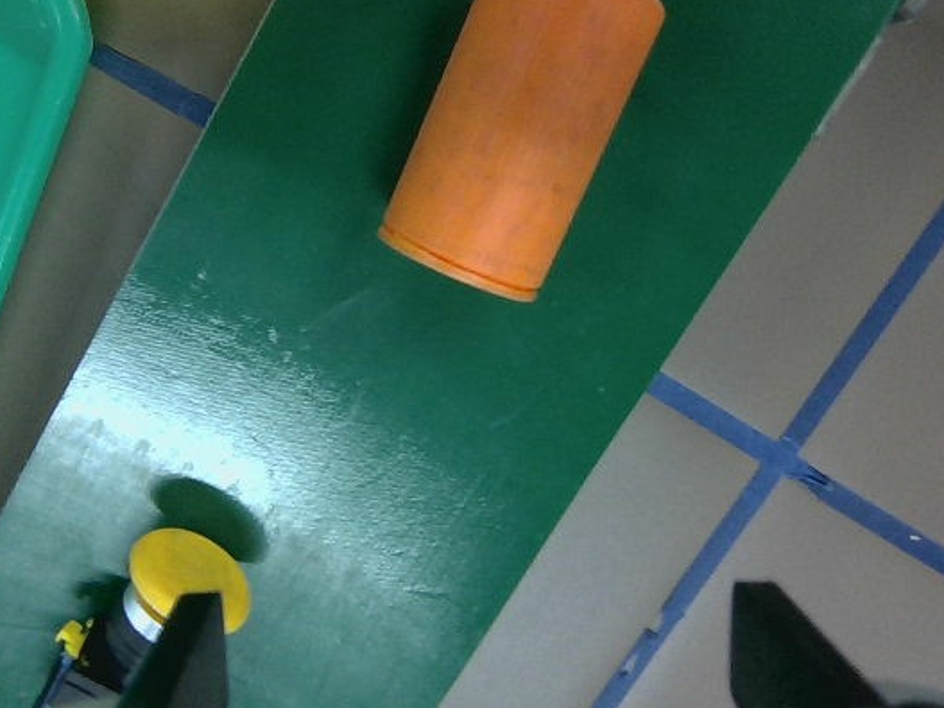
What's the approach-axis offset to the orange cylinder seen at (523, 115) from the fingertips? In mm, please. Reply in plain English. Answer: Moving straight along its axis, the tool tip reaches the level of the orange cylinder seen at (523, 115) after 53mm.
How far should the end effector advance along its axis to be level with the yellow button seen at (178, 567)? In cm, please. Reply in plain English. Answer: Ignoring sideways offset, the yellow button seen at (178, 567) is ahead of the fingertips along the gripper's axis by 8.7cm.
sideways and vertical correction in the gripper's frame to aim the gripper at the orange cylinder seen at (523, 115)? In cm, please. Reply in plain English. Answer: The alignment correction needed for the orange cylinder seen at (523, 115) in the gripper's frame is 1.6cm to the right and 9.8cm up.
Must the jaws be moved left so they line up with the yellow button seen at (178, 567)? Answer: Yep
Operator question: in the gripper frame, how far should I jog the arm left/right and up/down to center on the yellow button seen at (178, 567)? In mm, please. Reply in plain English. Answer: To line the gripper up with the yellow button seen at (178, 567) in its own frame, it should move 82mm to the left and 31mm down.
